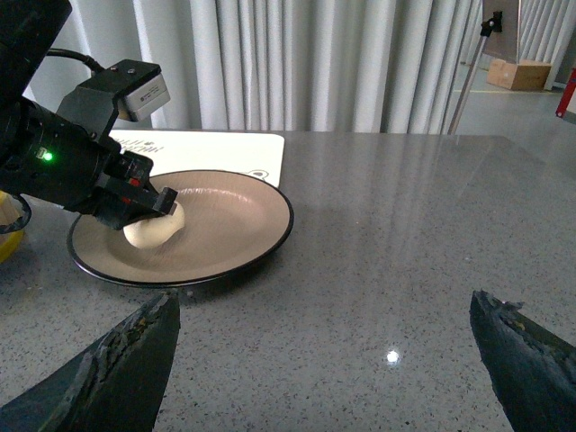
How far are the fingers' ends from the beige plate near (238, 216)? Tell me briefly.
33.3 cm from the fingertips.
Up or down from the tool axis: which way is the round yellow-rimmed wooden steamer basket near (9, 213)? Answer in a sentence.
Go down.
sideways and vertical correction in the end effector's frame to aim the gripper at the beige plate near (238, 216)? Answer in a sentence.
Move 6.7 cm to the left and 13.9 cm down.
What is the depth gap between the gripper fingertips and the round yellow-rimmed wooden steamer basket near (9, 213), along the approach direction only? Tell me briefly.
27.2 cm.
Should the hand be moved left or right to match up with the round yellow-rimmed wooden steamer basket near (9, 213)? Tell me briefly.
left
